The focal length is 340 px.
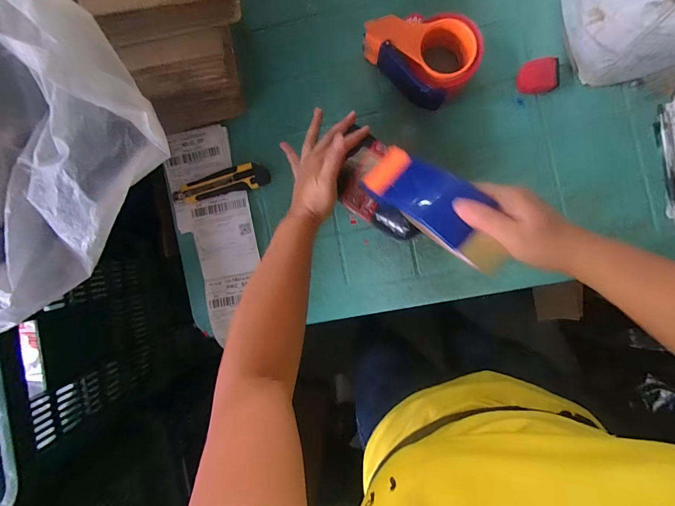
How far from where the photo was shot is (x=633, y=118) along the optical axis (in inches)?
19.27

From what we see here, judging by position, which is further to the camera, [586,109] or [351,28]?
[351,28]

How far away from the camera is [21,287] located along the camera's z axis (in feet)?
1.200

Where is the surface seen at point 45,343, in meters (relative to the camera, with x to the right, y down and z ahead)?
(-0.417, 0.128, 0.461)

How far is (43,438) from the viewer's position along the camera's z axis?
44.5 centimetres

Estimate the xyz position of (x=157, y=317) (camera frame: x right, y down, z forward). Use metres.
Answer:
(-0.392, 0.139, 0.709)

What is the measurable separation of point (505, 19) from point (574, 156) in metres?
0.232

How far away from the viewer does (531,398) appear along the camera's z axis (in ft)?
1.221

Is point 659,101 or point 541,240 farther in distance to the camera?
point 659,101

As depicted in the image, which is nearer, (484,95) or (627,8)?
(627,8)

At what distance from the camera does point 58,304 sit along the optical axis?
518 mm

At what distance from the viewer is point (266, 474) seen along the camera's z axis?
0.745 feet

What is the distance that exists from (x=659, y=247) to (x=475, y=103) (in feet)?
1.086

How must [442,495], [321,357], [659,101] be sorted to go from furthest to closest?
1. [321,357]
2. [659,101]
3. [442,495]

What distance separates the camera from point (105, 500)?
0.545 metres

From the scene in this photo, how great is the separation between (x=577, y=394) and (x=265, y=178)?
1.299 metres

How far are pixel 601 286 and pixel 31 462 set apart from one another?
0.683 meters

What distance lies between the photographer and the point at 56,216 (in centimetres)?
33.3

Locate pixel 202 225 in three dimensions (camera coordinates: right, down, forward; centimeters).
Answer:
(-22.3, -4.6, 54.0)

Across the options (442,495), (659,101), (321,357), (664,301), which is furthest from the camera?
(321,357)

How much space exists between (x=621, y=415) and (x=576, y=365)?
0.559 feet

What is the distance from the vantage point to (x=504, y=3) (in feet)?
1.676

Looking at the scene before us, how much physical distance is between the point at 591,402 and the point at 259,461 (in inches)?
53.26
